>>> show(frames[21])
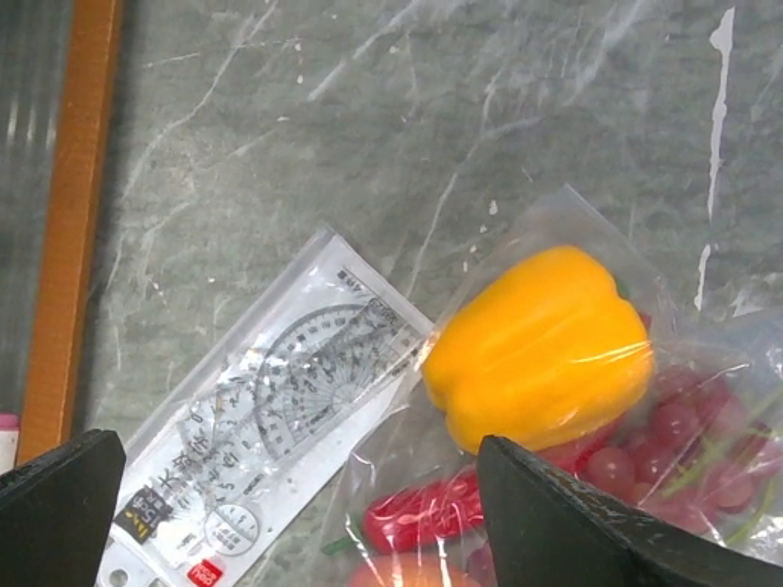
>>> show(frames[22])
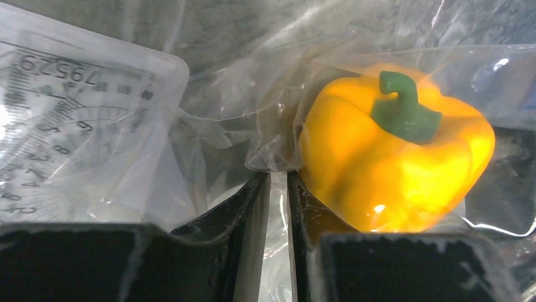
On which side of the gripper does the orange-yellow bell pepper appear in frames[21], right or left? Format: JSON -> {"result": "right"}
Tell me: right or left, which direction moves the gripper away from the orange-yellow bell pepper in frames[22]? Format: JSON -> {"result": "left"}
